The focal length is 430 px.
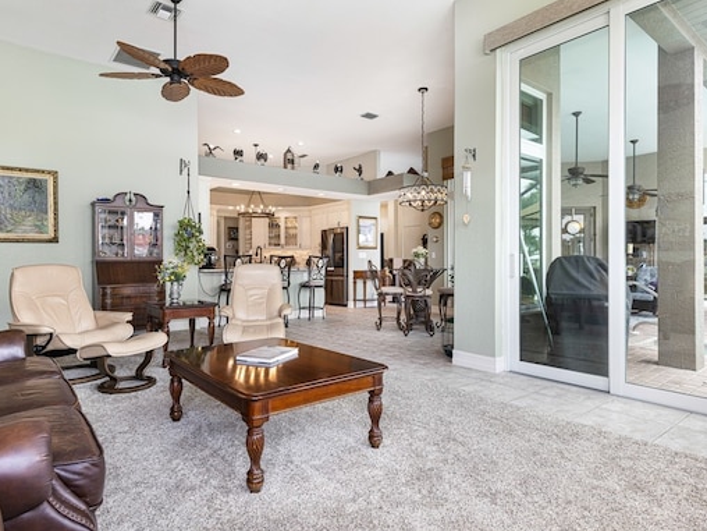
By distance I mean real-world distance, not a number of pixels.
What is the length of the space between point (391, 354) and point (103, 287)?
143 inches

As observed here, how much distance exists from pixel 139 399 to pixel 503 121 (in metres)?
3.97

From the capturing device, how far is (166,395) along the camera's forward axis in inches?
128

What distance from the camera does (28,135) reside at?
503cm

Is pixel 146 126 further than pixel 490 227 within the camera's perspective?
Yes

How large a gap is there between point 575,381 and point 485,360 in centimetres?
77

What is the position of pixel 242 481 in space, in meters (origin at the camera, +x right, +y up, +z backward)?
(-0.53, -1.03, -1.99)

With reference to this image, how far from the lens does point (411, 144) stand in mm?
9515

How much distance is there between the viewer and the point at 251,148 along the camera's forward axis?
10.0 m

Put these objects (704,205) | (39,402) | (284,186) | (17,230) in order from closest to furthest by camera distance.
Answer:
(39,402)
(704,205)
(17,230)
(284,186)

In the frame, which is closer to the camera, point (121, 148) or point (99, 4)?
point (99, 4)

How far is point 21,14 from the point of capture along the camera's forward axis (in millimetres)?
4343

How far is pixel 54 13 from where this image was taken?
14.2 ft

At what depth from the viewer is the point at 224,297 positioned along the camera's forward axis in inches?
282

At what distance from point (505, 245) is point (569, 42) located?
180cm

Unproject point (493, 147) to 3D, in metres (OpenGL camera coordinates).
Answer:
(1.31, 1.11, -4.10)

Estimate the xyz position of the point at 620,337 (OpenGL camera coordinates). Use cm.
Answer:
(206, -56, -338)

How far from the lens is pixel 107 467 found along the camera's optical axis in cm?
211

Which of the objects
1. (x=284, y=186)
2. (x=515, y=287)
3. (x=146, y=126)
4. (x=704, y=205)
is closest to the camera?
(x=704, y=205)

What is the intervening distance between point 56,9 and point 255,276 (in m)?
3.40

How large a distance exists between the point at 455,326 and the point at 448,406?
56.8 inches

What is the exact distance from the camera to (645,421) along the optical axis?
2.85m

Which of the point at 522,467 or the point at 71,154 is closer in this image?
the point at 522,467
